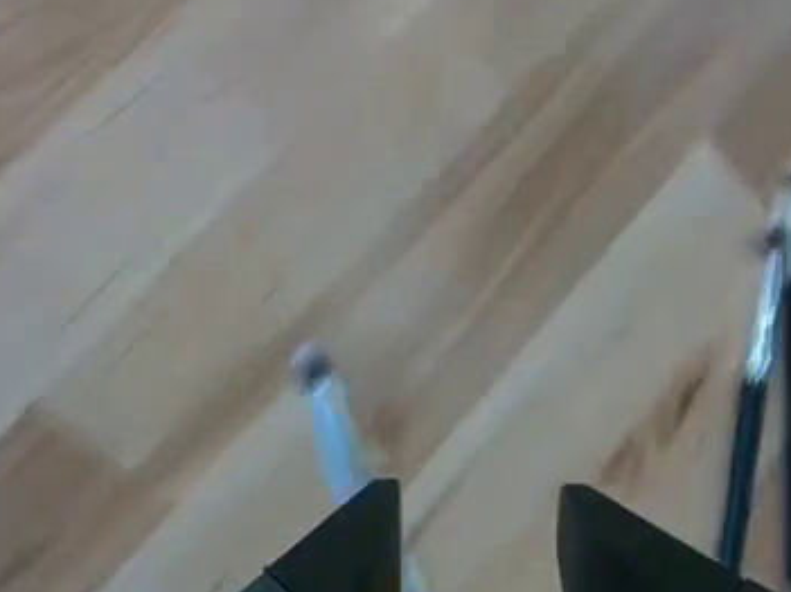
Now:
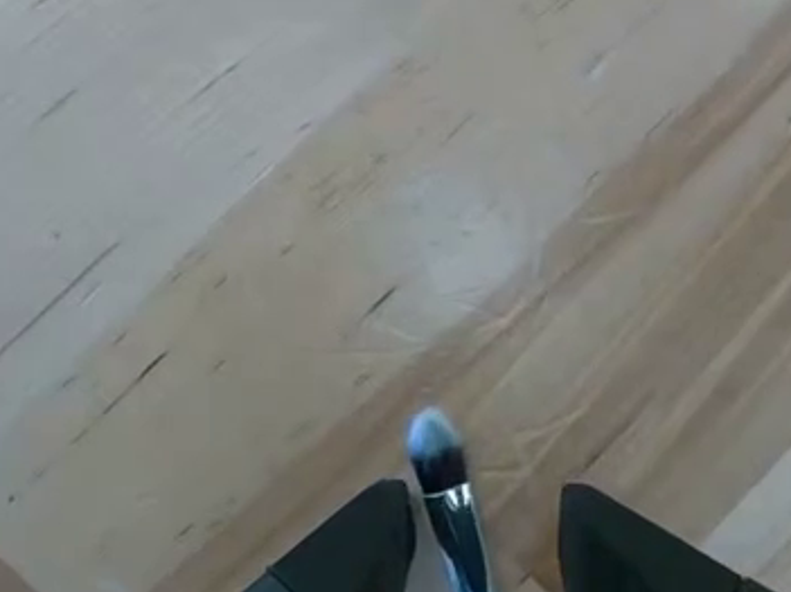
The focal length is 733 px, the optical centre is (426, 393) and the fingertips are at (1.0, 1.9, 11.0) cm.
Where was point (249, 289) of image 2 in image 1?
[208, 277]
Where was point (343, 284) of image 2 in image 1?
[259, 273]
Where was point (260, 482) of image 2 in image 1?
[220, 382]
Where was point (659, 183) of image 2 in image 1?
[430, 213]
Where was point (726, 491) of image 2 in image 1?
[487, 375]
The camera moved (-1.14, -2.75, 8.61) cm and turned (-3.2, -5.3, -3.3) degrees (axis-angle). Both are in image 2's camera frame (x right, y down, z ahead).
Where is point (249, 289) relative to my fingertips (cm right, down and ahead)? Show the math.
In image 1: (208, 277)
Lens distortion: small
With the camera's turn undone = (208, 277) rotated by (3.2, 5.3, 3.3) degrees = (286, 227)
Disparity in y = 227 - 289 = -62 px
Pixels from centre = 227 - 393 = -166 px
Depth = (focal length × move down - pixels from centre × move ahead) / disparity = (733 × (-2.75) - (-166) × 8.61) / (-62) = (-2015.75 - (-1429.26)) / (-62) = -586.49 / (-62) = 9.5 cm
Right of the camera = (x - centre x) × depth / focal length = (249 - 426) × 9.5 / 733 = -2.3 cm
Down from the camera = (y - centre y) × depth / focal length = (289 - 393) × 9.5 / 733 = -1.3 cm
From the fingertips = (right, down, depth) - fingertips = (-2.3, -1.3, 9.5) - (1.0, 1.9, 11.0) = (-3.3, -3.2, -1.5) cm
Would the fingertips close on that exact spot? no
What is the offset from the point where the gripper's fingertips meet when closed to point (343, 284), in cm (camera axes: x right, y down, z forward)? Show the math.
In image 1: (259, 273)
Lens distortion: small
With the camera's turn undone = (259, 273) rotated by (3.2, 5.3, 3.3) degrees = (336, 225)
Disparity in y = 225 - 284 = -59 px
Pixels from centre = 225 - 393 = -168 px
Depth = (focal length × move down - pixels from centre × move ahead) / disparity = (733 × (-2.75) - (-168) × 8.61) / (-59) = (-2015.75 - (-1446.48)) / (-59) = -569.27 / (-59) = 9.6 cm
Right of the camera = (x - centre x) × depth / focal length = (343 - 426) × 9.6 / 733 = -1.1 cm
Down from the camera = (y - centre y) × depth / focal length = (284 - 393) × 9.6 / 733 = -1.4 cm
From the fingertips = (right, down, depth) - fingertips = (-1.1, -1.4, 9.6) - (1.0, 1.9, 11.0) = (-2.1, -3.3, -1.4) cm
Would the fingertips close on that exact spot? no
